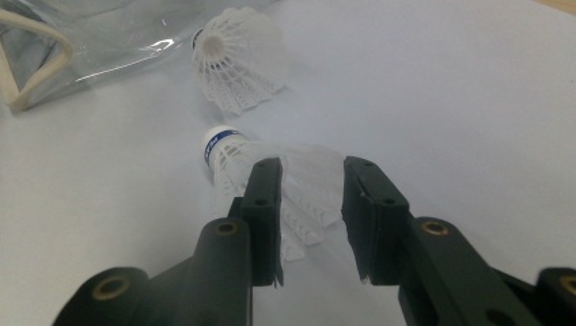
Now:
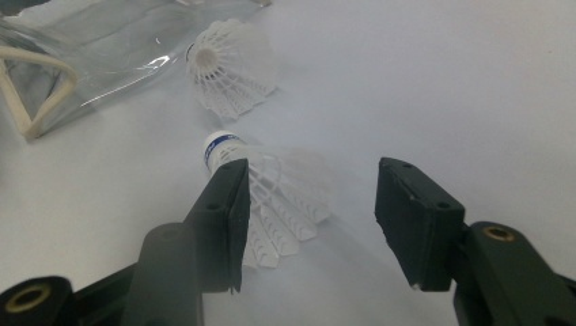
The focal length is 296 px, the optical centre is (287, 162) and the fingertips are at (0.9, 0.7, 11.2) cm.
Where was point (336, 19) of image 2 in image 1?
[352, 20]
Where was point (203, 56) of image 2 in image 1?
[210, 44]
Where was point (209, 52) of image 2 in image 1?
[218, 40]
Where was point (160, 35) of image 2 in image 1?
[167, 17]
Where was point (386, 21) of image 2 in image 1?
[402, 26]
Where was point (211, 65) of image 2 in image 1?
[218, 55]
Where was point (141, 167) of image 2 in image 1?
[134, 154]
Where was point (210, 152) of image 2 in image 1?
[213, 146]
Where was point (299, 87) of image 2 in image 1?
[308, 87]
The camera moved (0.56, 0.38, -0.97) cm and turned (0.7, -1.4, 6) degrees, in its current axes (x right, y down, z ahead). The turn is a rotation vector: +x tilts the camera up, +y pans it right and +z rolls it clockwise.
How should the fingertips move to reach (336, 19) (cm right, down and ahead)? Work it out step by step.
Match in image 1: (352, 20)
Lens distortion: small
With the camera's turn undone = (352, 20) rotated by (-0.7, 1.4, -6) degrees = (344, 17)
Disparity in x = 344 − 336 = 8 px, too small to triangulate
Depth ≈ 25.9 cm
Right of the camera = (x − centre x) × depth / focal length = (336 − 287) × 25.9 / 296 = 4.3 cm
Down from the camera = (y − centre y) × depth / focal length = (19 − 162) × 25.9 / 296 = -12.5 cm
From the fingertips = (right, down, depth) − fingertips = (4.3, -12.5, 25.9) − (0.9, 0.7, 11.2) = (3.4, -13.2, 14.7) cm
Between the fingers? no
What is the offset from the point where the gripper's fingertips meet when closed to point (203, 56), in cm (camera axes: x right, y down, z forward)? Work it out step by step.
Match in image 1: (210, 44)
Lens distortion: small
With the camera's turn undone = (210, 44) rotated by (-0.7, 1.4, -6) degrees = (206, 57)
Disparity in x = 206 − 203 = 3 px, too small to triangulate
Depth ≈ 20.5 cm
Right of the camera = (x − centre x) × depth / focal length = (203 − 287) × 20.5 / 296 = -5.8 cm
Down from the camera = (y − centre y) × depth / focal length = (56 − 162) × 20.5 / 296 = -7.3 cm
From the fingertips = (right, down, depth) − fingertips = (-5.8, -7.3, 20.5) − (0.9, 0.7, 11.2) = (-6.7, -8.0, 9.3) cm
Between the fingers? no
